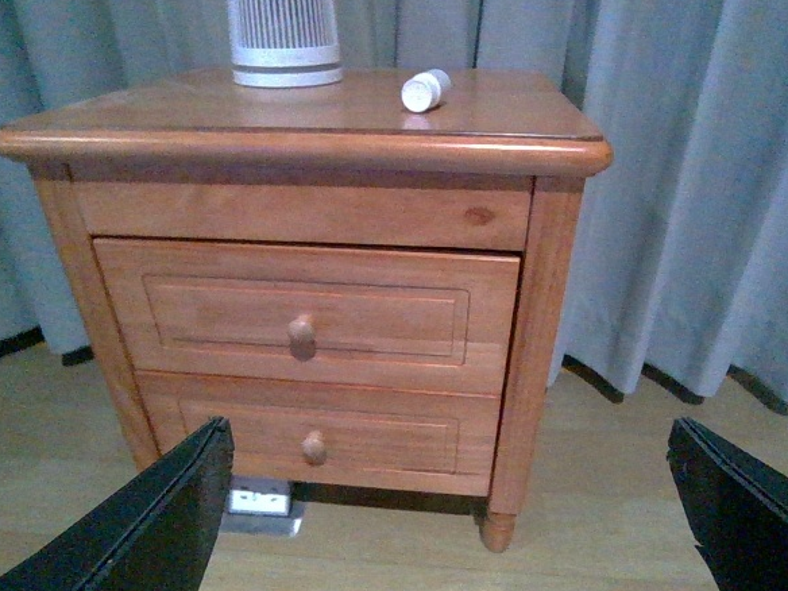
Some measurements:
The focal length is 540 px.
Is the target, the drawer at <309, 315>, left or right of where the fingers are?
left
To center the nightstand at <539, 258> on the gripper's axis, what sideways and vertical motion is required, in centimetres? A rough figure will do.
right 10; down 11
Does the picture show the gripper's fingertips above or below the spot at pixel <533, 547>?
above
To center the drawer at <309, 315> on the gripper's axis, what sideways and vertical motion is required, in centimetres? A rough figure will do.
left 10; down 18
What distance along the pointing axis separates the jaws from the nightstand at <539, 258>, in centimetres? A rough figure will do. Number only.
33
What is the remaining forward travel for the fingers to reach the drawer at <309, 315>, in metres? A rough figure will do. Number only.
0.35
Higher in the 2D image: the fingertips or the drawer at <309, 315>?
the drawer at <309, 315>
